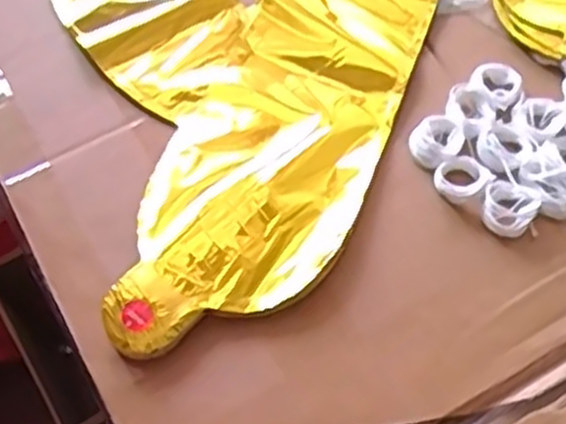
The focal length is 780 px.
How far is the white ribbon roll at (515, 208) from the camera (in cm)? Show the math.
Endpoints: (481, 208), (540, 208)
True size ≈ 3.0 cm
Apparent size = 540 − 481 = 59 px
Distance from the camera = focal length × true size / apparent size = 780 × 3.0 / 59 = 39.7 cm
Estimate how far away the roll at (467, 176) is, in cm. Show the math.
Endpoints: (476, 160), (443, 197)
True size ≈ 2.6 cm
Apparent size = √((476 − 443)² + (197 − 160)²) = 50 px
Distance from the camera = focal length × true size / apparent size = 780 × 2.6 / 50 = 40.6 cm
